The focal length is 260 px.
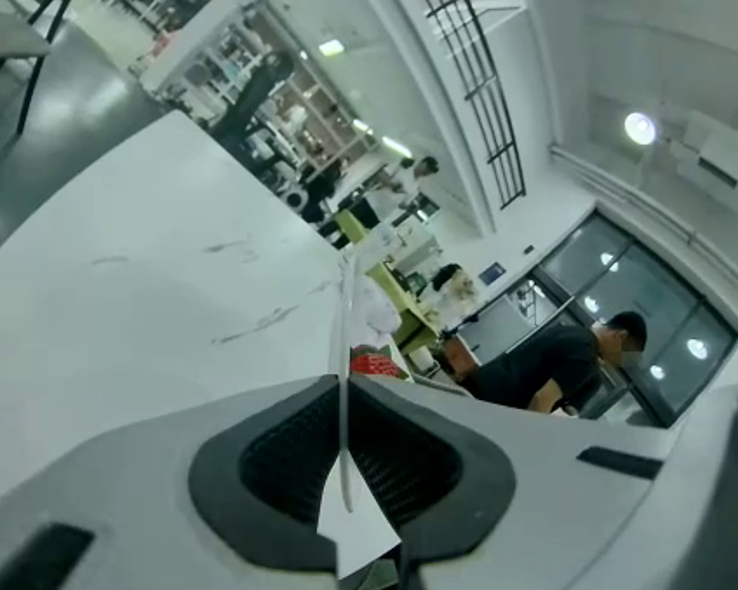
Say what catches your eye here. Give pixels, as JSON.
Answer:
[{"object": "red food", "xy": [373, 361]}]

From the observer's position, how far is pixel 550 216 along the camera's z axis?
4.64 meters

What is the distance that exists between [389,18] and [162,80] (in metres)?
2.60

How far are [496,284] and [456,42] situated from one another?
13.385 feet

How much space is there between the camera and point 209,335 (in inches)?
9.02

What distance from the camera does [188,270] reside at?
245mm

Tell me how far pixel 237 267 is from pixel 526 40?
216.22 inches

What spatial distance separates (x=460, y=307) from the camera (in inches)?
185.54

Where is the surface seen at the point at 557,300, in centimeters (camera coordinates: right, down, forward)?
(341.5, 20.8, 438.6)

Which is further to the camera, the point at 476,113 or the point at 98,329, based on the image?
the point at 476,113

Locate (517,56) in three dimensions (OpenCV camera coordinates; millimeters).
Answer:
(2631, -3719, 2985)

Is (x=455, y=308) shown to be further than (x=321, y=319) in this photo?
Yes

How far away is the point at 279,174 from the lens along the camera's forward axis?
286.6 centimetres

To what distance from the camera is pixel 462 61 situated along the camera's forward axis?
2.80 metres

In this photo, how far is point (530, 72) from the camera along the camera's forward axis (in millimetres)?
3236

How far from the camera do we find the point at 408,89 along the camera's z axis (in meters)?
3.02

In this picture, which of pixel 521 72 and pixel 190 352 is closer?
pixel 190 352

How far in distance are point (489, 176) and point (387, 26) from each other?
9.743 feet
